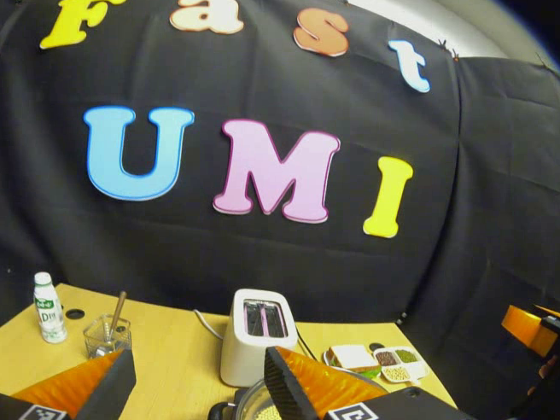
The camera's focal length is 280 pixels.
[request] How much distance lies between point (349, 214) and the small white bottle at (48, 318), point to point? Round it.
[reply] about 0.90 m
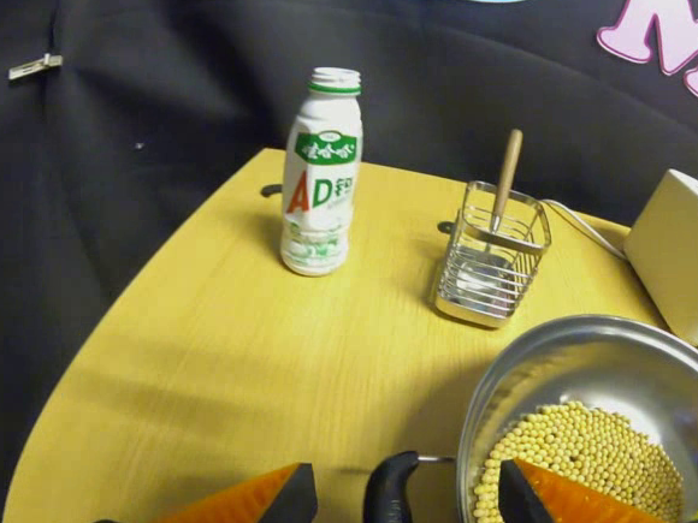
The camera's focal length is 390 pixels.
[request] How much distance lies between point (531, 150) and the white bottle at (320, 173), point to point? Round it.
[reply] about 0.45 m
